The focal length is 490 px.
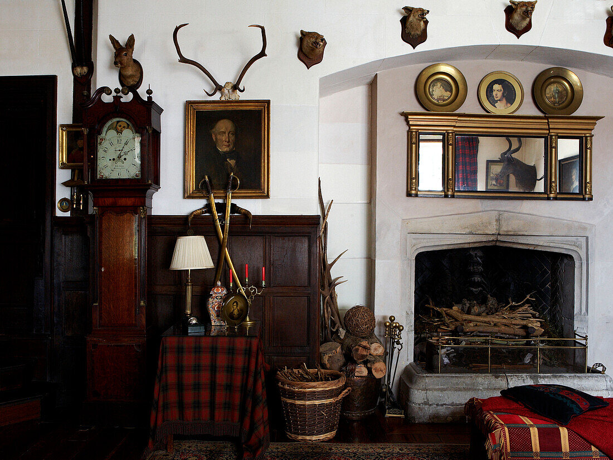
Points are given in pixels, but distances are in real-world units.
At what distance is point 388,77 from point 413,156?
2.33 feet

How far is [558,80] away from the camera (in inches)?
161

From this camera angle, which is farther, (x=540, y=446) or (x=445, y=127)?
(x=445, y=127)

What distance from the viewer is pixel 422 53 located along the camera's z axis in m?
3.83

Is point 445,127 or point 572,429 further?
point 445,127

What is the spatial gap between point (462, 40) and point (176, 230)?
105 inches

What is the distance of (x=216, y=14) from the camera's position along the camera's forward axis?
12.5ft

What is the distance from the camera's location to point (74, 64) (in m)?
3.94

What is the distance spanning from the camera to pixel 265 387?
10.1ft

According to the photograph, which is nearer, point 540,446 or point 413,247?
point 540,446

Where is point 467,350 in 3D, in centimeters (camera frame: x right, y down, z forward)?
(133, 100, 401)

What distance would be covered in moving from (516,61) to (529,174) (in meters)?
0.97

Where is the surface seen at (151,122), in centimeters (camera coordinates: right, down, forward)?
(-113, -78, 354)

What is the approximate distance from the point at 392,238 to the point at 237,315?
1.49m

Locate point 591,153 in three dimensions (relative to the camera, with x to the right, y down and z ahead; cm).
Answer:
(239, -64, 407)

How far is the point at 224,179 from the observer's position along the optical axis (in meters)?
3.76

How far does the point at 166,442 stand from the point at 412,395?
1823 mm

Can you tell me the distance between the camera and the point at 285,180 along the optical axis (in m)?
3.78

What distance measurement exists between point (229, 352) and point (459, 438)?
68.0 inches

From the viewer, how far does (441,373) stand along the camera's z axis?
3.84 meters

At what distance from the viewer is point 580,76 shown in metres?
4.14
